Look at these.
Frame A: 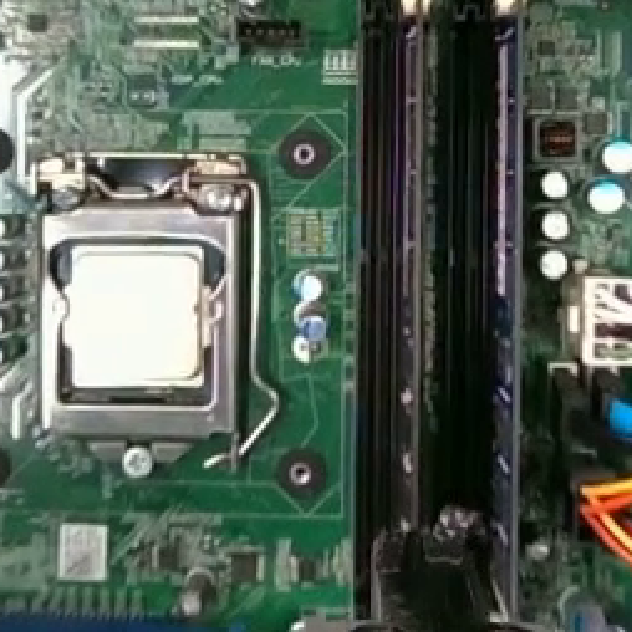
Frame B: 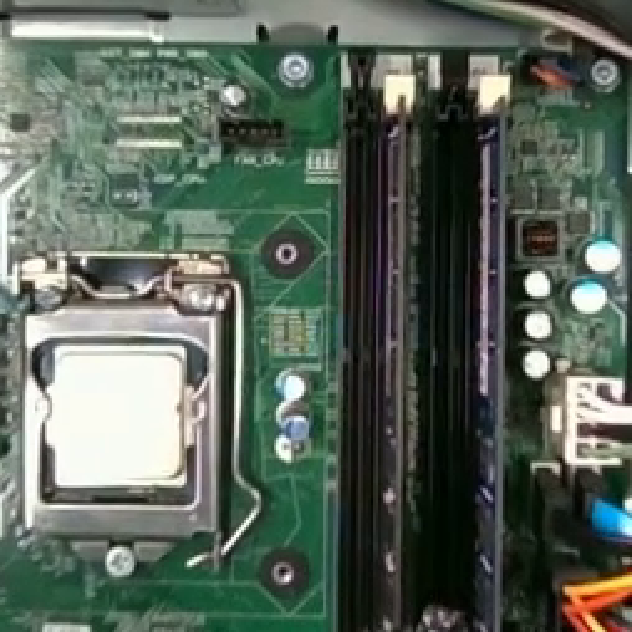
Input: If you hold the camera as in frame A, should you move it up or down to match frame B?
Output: up
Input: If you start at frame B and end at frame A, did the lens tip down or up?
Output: down
